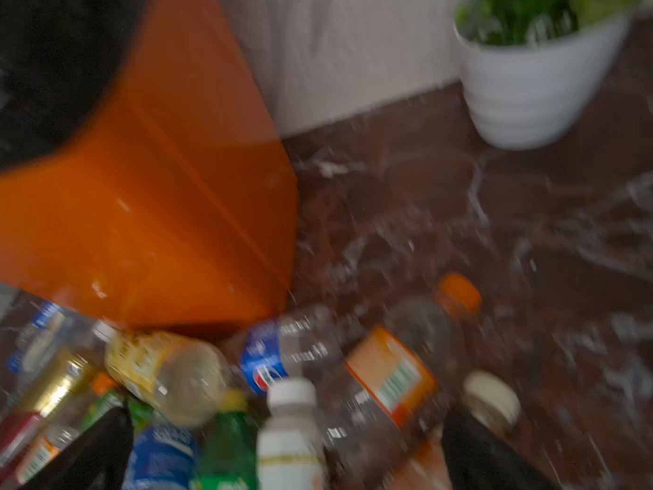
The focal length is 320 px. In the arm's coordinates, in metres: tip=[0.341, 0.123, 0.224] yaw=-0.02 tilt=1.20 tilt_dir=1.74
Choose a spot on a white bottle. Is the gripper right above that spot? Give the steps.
White bottle: at (290, 440)
Where the gripper would land: (385, 476)
Gap right in the image ~ -0.061 m
Gap up in the image ~ 0.022 m
Image right, in the arm's axes = (cos(yaw), sin(yaw)) = (cos(-0.02), sin(-0.02)) = (1.000, -0.020)
Image up, in the arm's axes = (-sin(yaw), cos(yaw)) = (0.020, 1.000)
Move = gap right * image right + gap up * image up = -0.061 * (1.000, -0.020) + 0.022 * (0.020, 1.000) = (-0.061, 0.023) m
Target = tip + move = (0.341, 0.123) + (-0.061, 0.023) = (0.280, 0.146) m
Length of the move = sqrt((-0.061)**2 + 0.023**2) = 0.065 m
Lined up (within 0.02 m)? 0.065 >= 0.02, so no
